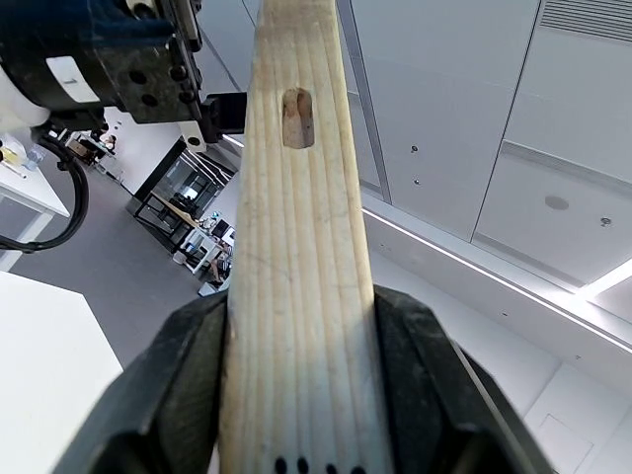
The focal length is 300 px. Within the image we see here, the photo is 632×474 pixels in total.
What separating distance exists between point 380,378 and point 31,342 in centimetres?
69.2

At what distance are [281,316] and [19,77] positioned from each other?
16.6 centimetres

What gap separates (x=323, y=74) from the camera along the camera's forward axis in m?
0.115

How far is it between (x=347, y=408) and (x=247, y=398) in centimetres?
2.4

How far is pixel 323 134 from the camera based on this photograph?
0.105m

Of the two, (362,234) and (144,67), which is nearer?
(362,234)

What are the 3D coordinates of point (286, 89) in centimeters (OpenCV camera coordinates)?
(-1.0, -6.4, 11.3)

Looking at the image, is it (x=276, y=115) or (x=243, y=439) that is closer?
(x=243, y=439)

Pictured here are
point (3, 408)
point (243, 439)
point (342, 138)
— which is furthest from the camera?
point (3, 408)

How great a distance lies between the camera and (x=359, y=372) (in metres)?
0.074

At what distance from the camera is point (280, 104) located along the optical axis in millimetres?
110

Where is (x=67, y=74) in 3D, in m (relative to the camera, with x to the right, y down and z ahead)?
(-0.110, -0.083, 0.132)

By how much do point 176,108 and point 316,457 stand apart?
15.4 cm

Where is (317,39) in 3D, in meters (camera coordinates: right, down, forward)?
(0.002, -0.090, 0.123)

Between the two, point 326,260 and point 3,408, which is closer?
point 326,260

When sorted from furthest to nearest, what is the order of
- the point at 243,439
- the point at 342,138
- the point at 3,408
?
the point at 3,408 > the point at 342,138 > the point at 243,439

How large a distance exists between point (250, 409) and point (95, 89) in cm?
15.9

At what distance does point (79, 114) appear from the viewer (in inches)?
6.01

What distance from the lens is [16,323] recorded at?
1.750 feet

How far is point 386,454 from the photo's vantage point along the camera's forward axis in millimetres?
67

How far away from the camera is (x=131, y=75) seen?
12.8 centimetres

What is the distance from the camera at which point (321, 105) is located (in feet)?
0.359

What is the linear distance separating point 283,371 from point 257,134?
0.079m
